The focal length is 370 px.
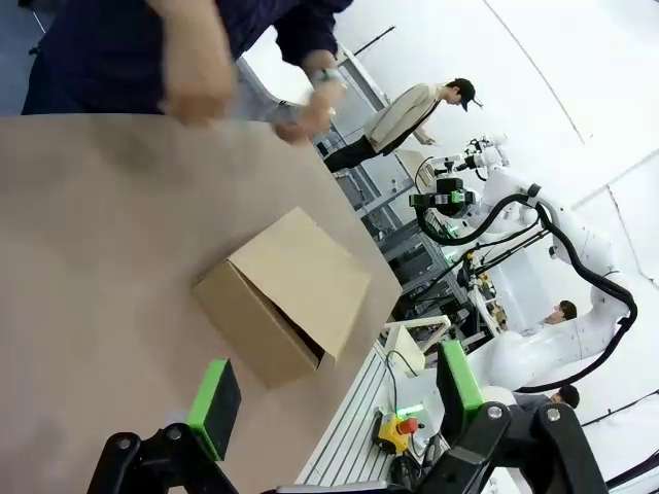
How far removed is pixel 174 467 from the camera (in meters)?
0.099

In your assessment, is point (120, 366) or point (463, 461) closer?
point (463, 461)

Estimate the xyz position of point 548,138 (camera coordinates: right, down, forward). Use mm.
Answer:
(2233, -1169, 3257)

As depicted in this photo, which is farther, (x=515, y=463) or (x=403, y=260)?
(x=403, y=260)

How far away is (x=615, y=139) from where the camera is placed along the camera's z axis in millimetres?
2961

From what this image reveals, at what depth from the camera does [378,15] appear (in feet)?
11.576

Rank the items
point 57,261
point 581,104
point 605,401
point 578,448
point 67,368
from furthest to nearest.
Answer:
point 581,104, point 605,401, point 57,261, point 67,368, point 578,448

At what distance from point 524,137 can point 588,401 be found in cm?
260.9

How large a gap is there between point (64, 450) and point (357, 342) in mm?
594

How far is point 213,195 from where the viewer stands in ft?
1.990

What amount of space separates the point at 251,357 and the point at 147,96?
48.4 cm

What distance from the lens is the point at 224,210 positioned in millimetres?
613

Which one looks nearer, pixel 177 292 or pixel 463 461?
pixel 463 461

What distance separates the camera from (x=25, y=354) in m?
0.251

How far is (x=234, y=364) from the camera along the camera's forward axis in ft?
1.531

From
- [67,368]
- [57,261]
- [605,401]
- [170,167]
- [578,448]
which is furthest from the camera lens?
[605,401]

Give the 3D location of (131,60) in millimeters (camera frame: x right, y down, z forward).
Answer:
(-324, -313, 491)

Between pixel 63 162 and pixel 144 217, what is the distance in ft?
0.450

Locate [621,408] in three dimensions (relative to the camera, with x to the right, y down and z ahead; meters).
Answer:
(2.254, 1.206, 2.075)

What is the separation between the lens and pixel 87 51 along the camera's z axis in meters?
0.448

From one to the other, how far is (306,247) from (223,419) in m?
0.457

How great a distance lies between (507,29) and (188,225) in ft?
13.283

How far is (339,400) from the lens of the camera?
1.983ft
